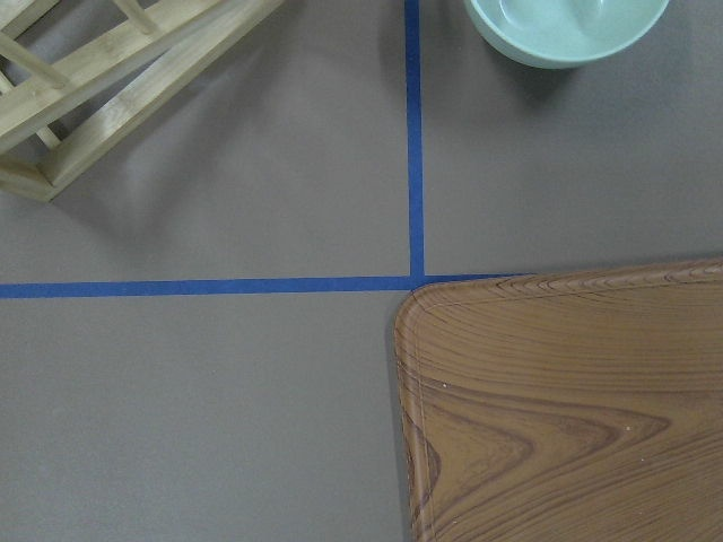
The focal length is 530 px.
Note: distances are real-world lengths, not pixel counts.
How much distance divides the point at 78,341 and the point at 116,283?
4.9 centimetres

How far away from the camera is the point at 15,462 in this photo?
37.1cm

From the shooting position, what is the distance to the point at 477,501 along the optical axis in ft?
1.198

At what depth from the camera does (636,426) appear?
1.203 ft

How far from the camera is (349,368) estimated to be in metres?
0.374

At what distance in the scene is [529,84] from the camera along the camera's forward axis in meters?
0.378

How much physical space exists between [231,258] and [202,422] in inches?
4.67

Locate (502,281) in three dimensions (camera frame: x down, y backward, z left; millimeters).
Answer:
(5, -368, -98)

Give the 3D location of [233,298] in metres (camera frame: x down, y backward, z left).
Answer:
(0.017, -0.374, 0.092)

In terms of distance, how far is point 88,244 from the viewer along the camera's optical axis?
0.373 m

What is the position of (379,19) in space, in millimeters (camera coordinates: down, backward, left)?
(-183, -377, -12)

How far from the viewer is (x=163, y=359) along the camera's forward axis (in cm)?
37.3

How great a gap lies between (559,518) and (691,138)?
0.287m

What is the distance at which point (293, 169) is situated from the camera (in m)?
0.375

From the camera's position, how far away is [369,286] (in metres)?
0.375

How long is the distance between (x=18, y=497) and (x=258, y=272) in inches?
9.18

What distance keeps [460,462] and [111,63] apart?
33.4 cm

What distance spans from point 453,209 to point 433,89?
0.286ft
